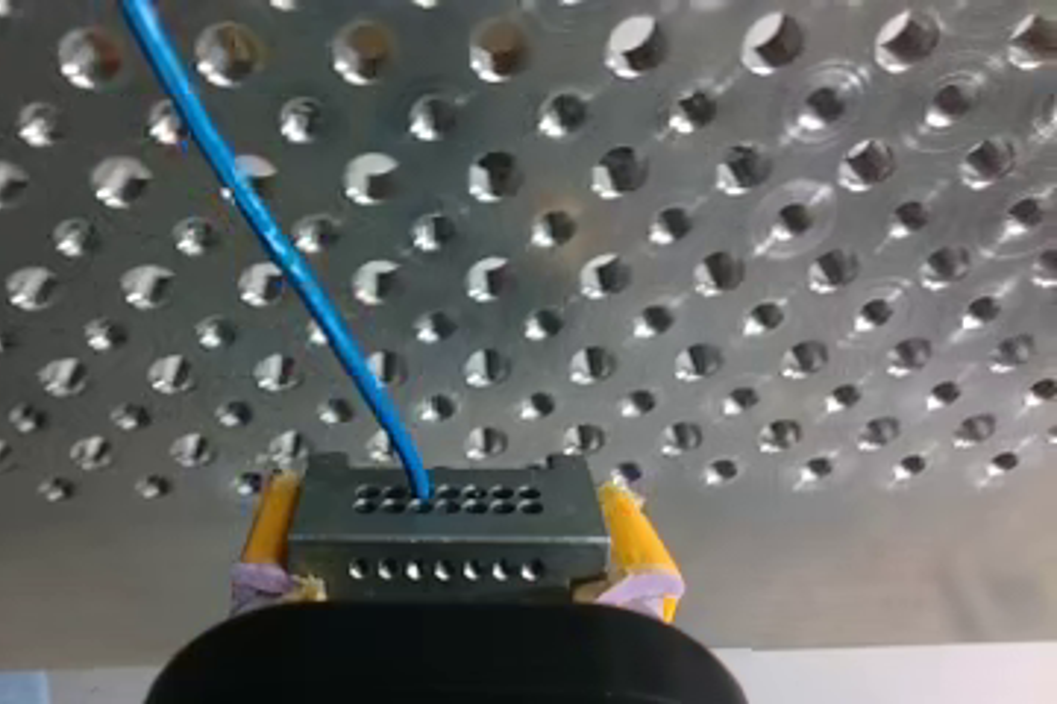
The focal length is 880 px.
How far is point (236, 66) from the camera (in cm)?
13.2
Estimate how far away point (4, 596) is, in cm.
21.1
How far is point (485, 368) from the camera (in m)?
0.172
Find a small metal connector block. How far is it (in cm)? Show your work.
Pixel: (506, 535)
Endpoints: (292, 526), (606, 531)
Apparent size = sqrt((606 - 292)**2 + (531 - 526)**2) = 314 px
True size ~ 4.0 cm
Distance from the camera = focal length * true size / apparent size = 880 * 4.0 / 314 = 11.2 cm
